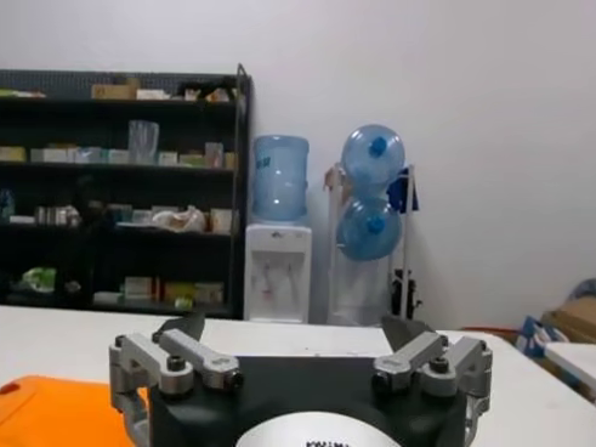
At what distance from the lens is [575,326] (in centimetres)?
194.8

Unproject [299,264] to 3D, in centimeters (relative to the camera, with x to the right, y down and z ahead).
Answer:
(0.2, 18.4, 180.7)

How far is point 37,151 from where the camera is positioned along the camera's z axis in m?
1.99

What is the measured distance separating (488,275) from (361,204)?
2.956ft

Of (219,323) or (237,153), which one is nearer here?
(219,323)

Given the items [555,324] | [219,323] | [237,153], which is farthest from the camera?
[555,324]

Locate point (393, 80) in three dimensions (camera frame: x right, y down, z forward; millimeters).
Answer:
(496, -744, 2105)

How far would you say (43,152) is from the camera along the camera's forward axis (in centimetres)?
196.7

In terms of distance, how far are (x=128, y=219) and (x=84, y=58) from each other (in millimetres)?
926

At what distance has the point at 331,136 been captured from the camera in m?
2.13

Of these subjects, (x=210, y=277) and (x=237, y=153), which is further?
(x=210, y=277)

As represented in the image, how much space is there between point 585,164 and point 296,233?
1587mm

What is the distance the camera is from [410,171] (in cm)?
178.6

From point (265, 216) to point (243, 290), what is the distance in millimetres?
376

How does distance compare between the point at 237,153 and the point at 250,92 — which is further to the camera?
the point at 250,92

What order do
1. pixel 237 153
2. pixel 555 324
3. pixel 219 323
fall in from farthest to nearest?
pixel 555 324 > pixel 237 153 > pixel 219 323

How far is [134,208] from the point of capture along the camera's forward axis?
211.2 centimetres

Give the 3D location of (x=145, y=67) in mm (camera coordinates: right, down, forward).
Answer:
(-826, -839, 2089)

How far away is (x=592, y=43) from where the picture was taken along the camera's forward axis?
6.868 feet

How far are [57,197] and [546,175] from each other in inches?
103.34

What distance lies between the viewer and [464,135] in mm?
2131

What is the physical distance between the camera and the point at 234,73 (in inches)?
82.38

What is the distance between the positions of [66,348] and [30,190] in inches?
74.91
